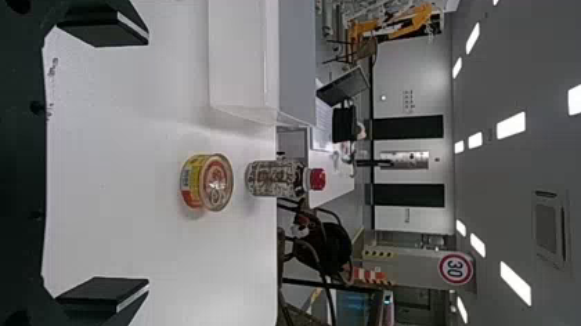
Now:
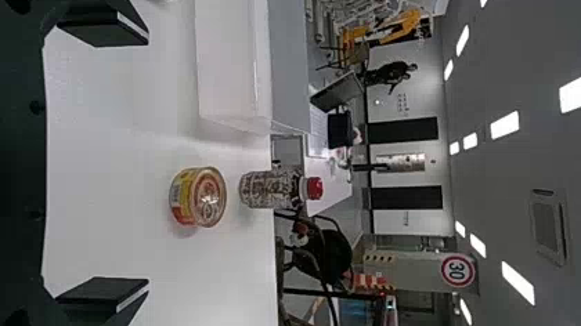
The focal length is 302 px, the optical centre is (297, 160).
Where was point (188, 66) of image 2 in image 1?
[200, 57]
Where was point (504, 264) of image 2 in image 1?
[502, 264]
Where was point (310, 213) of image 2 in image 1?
[312, 205]
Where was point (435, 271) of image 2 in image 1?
[433, 268]
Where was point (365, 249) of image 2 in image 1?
[365, 244]
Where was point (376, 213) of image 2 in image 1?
[378, 209]
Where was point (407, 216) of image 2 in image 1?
[408, 213]
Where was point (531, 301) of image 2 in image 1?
[528, 302]
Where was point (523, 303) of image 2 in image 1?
[520, 304]
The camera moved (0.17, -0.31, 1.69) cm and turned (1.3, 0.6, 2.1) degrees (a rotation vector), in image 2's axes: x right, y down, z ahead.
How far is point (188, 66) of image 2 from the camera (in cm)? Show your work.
Same point in image 1: (200, 57)
Lens distortion: small
Corrected for the turn = (200, 57) rotated by (-1.3, -0.6, -2.1) degrees = (194, 68)
Disparity in x = 194 - 188 = 6 px, too small to triangulate
Depth by eye ≈ 40.6 cm
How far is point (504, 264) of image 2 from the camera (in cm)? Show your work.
Same point in image 1: (502, 264)
Lens distortion: small
Corrected for the turn = (502, 264) rotated by (-1.3, -0.6, -2.1) degrees = (503, 263)
Disparity in x = 503 - 504 = -1 px, too small to triangulate
Depth by eye ≈ 469.7 cm
